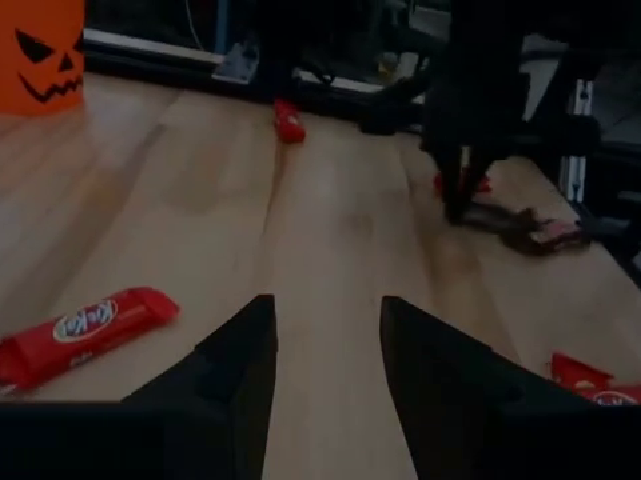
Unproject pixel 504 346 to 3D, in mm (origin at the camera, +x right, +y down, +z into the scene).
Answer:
(124, 72, 301)

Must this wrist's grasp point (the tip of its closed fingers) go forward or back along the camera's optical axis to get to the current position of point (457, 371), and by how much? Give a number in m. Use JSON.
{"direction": "back", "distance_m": 0.041}

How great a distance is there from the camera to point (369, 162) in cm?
48.8

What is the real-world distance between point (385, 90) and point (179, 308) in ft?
1.386

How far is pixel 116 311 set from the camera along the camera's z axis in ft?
0.791

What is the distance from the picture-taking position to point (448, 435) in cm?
7.2

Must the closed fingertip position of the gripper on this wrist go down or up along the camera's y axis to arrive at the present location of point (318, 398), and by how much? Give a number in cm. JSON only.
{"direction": "down", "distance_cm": 6.7}

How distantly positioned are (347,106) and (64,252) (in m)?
0.396

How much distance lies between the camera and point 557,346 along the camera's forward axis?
12.31 inches

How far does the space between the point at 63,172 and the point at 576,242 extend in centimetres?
48.0

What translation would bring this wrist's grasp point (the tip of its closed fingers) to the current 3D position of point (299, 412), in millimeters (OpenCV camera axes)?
(-15, 72, 118)

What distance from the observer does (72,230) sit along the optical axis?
301 millimetres

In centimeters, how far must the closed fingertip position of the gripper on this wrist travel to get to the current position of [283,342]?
16.1

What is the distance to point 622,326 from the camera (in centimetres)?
34.7

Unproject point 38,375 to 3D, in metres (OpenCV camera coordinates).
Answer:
(-0.141, 0.068, 0.205)

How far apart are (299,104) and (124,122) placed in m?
0.219

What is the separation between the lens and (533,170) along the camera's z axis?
0.569 m

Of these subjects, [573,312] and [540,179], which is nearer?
[573,312]

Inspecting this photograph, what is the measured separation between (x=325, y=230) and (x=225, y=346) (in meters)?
0.291

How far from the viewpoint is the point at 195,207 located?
0.353 metres

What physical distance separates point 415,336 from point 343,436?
162mm

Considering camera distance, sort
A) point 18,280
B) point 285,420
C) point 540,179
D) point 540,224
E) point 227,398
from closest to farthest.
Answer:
point 227,398
point 285,420
point 18,280
point 540,224
point 540,179

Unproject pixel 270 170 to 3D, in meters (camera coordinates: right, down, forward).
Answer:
(-0.051, -0.070, 0.428)

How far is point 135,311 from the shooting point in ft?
0.804

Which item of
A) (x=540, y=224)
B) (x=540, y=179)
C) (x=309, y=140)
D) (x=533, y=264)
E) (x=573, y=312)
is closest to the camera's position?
(x=573, y=312)

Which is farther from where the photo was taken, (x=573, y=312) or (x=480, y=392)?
(x=573, y=312)
